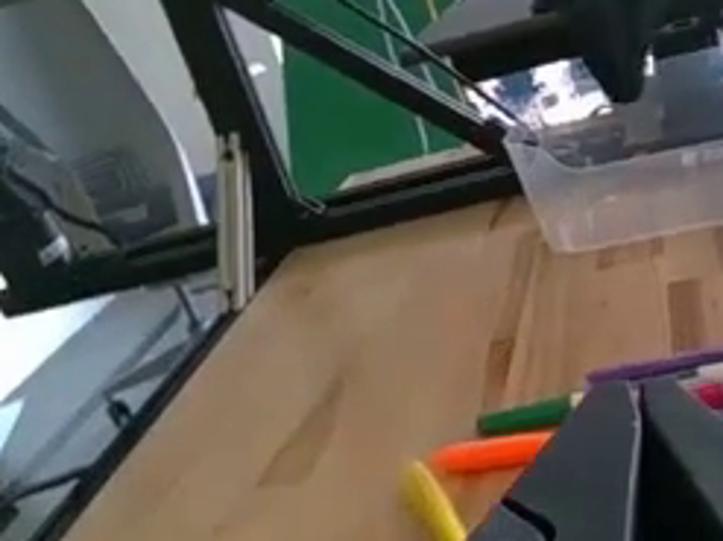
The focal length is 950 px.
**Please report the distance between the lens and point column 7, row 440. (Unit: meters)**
Somewhere near 3.046 m.

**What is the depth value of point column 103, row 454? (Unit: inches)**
I'd say 22.8 in.

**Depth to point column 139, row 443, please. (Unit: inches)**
Close to 23.2 in.

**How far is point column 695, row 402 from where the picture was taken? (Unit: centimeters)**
9.2 cm, roughly.

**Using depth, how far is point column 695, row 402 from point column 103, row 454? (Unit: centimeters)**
Roughly 52.6 cm.

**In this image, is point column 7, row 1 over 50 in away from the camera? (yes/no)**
Yes.

